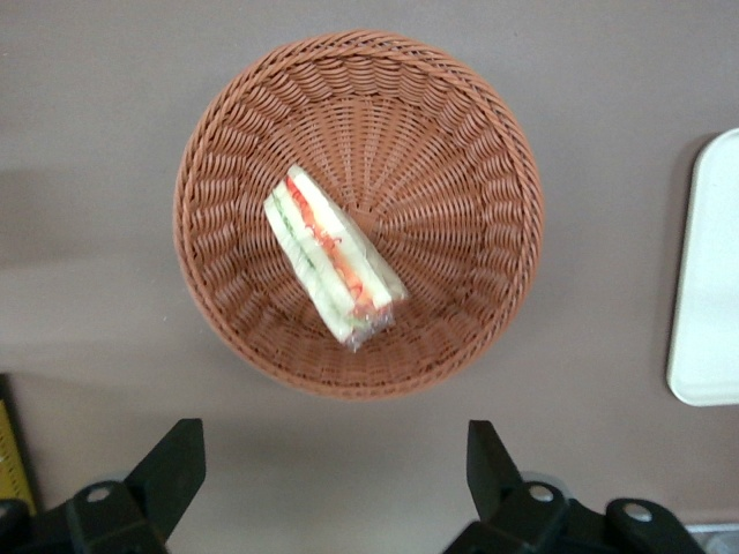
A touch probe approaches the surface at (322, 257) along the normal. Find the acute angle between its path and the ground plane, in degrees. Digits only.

45

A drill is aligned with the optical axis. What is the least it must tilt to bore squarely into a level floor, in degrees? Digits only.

15

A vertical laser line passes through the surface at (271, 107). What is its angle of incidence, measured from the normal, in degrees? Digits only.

63

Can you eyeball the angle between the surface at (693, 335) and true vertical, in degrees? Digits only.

90

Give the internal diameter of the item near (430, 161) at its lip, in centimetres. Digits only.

27

